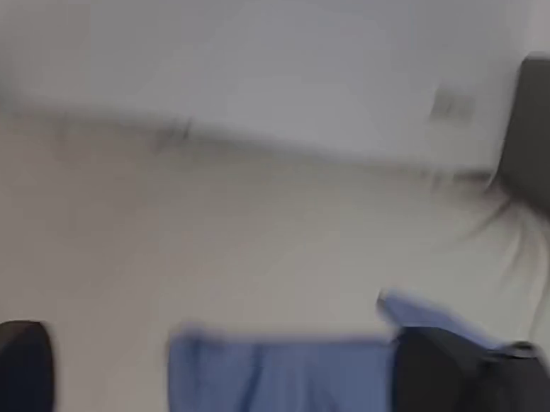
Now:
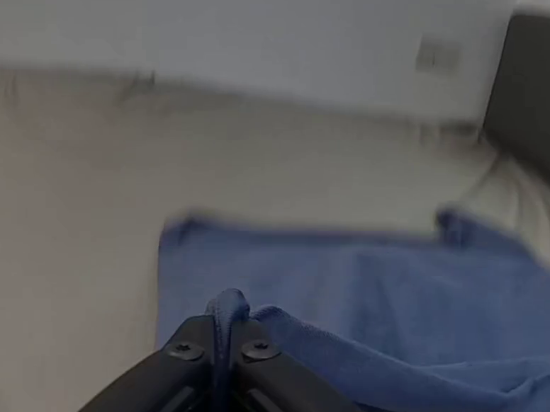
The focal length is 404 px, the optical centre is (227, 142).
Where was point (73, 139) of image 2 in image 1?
[118, 169]
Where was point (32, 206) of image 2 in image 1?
[83, 216]
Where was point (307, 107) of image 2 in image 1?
[329, 155]
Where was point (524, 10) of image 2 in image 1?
[533, 56]
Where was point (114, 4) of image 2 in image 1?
[157, 57]
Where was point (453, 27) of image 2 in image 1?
[466, 79]
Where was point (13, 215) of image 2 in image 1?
[66, 221]
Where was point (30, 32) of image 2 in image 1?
[79, 78]
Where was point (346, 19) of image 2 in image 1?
[366, 74]
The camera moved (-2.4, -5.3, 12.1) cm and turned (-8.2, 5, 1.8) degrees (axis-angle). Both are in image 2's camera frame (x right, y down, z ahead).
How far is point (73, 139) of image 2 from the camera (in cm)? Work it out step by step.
Match in image 1: (118, 169)
Lens distortion: too large to triangulate
Depth by eye ~ 81.3 cm
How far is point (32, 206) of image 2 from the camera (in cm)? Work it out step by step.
Match in image 1: (83, 216)
Lens distortion: too large to triangulate
Depth by eye ~ 56.3 cm
